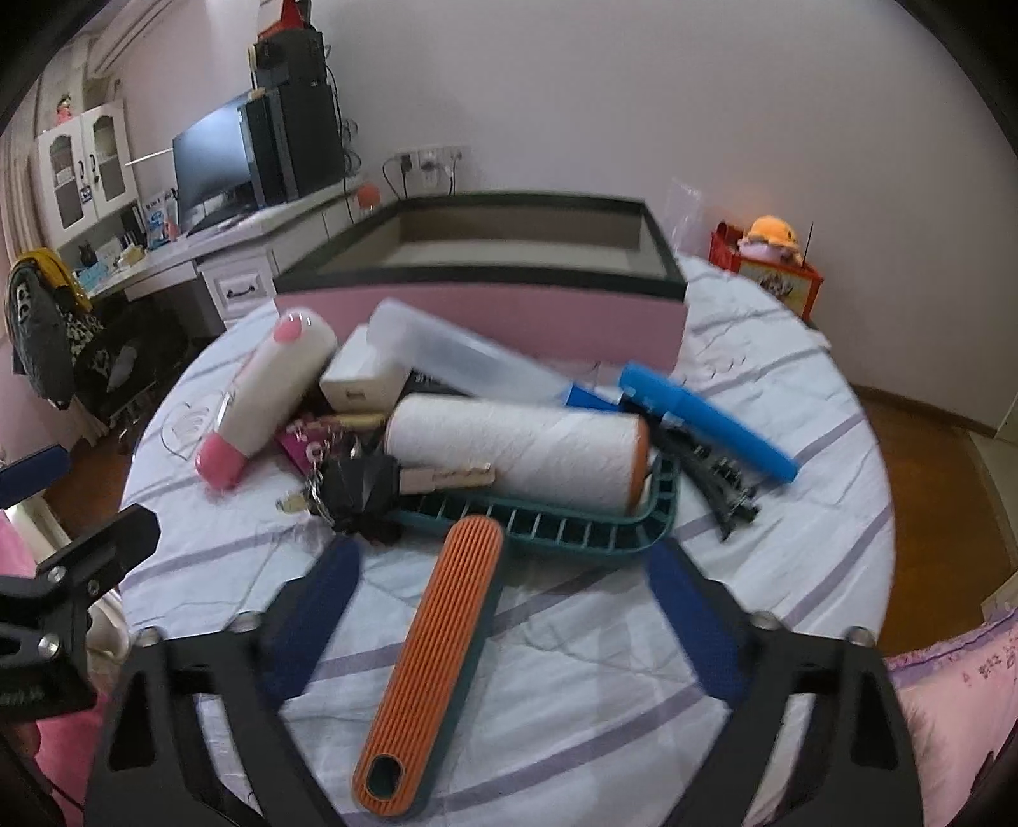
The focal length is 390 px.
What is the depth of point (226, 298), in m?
0.843
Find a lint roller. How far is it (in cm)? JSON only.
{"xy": [425, 693], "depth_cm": 8.9}
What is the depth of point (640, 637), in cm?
11.6
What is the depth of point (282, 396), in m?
0.177
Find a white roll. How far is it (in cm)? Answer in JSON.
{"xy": [585, 460], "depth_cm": 13.3}
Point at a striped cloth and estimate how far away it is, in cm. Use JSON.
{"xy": [588, 722], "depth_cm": 9.6}
